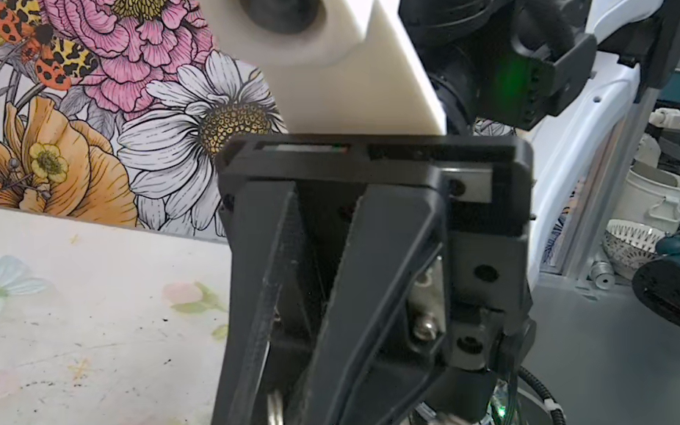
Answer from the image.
Q1. Which is further off, point (449, 250) or point (70, 407)?
A1. Point (70, 407)

Q2. I want to know how far point (413, 133) is from point (322, 132). Use m.
A2. Approximately 0.029 meters

Q3. the depth at point (305, 274) in m?
A3. Approximately 0.154 meters

Q4. Need to know the nearer one: point (322, 132) or point (155, 62).
A4. Point (322, 132)

Q5. Looking at this photo, what's the depth of point (413, 133) in m?
A5. Approximately 0.154 meters

Q6. Along the viewing direction, how far away is point (363, 25) in m?
A6. Approximately 0.101 meters

